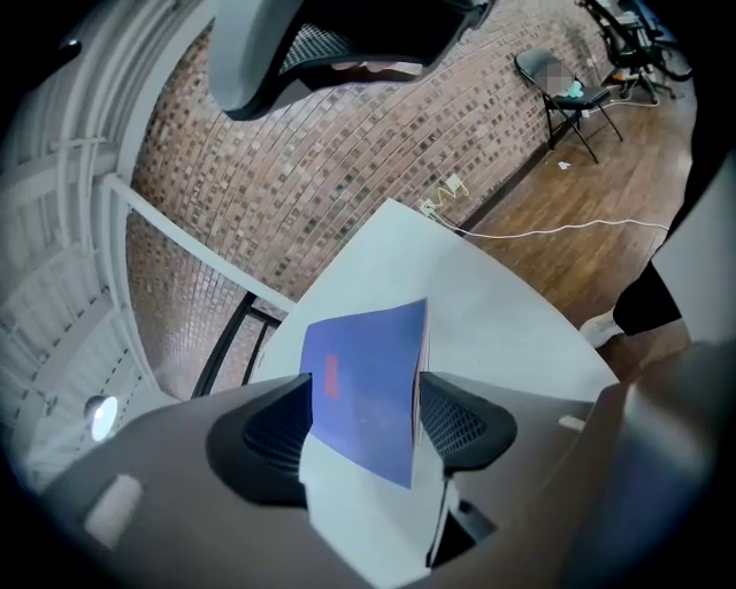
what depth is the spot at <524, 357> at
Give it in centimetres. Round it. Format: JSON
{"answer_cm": 8}

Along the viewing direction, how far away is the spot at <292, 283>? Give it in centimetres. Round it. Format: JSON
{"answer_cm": 126}

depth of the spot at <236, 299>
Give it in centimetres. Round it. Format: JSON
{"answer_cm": 127}

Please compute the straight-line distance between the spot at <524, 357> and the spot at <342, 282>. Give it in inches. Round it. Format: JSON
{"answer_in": 12}

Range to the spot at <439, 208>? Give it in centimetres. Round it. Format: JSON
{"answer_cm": 106}

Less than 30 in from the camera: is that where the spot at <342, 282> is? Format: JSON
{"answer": true}

